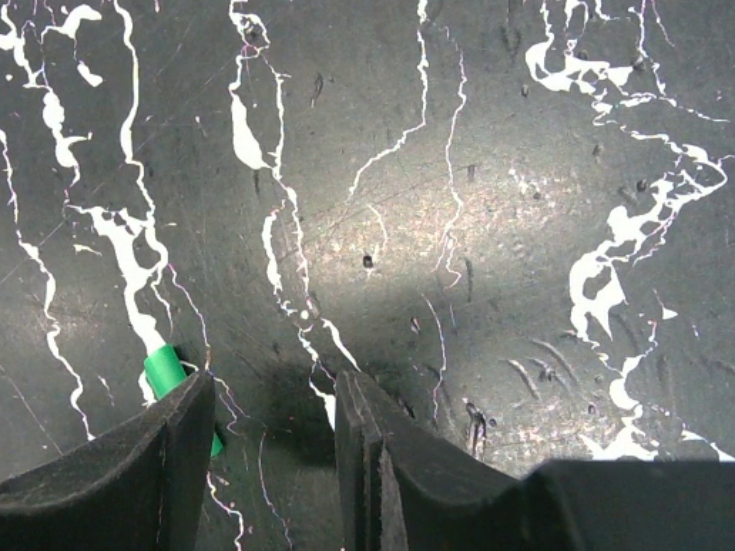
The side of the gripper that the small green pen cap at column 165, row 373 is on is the left.
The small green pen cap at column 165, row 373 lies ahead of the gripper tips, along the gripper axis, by 0.026 meters.
